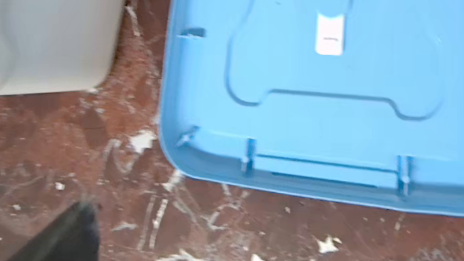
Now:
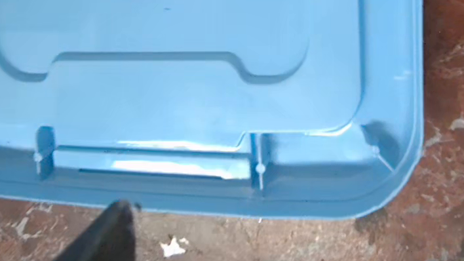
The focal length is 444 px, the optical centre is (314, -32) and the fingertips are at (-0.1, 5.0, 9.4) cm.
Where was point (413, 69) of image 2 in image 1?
out of view
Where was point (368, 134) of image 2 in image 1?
out of view
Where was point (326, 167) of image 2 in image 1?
[450, 187]
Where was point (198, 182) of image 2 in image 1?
[358, 188]
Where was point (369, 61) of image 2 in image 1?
out of view
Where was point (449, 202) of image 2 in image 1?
out of view
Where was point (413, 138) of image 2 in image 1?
out of view
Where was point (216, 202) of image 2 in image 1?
[371, 203]
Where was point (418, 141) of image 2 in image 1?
out of view
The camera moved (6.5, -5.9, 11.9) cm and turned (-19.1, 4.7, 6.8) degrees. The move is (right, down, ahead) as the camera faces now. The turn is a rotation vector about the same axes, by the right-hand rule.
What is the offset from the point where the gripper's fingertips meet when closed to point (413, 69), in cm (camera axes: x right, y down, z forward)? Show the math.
In image 1: out of view, so can't triangulate
Estimated depth: about 17.0 cm
Right of the camera: about 3.8 cm
Down from the camera: about 3.6 cm
From the fingertips = (right, down, depth) - fingertips = (3.8, 3.6, 17.0) - (-0.1, 5.0, 9.4) = (3.9, -1.4, 7.6) cm
Between the fingers? no
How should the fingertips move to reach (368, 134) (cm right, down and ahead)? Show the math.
In image 1: out of view, so can't triangulate
Estimated depth: about 18.1 cm
Right of the camera: about 2.2 cm
Down from the camera: about 6.3 cm
From the fingertips = (right, down, depth) - fingertips = (2.2, 6.3, 18.1) - (-0.1, 5.0, 9.4) = (2.3, 1.3, 8.7) cm
Between the fingers? no
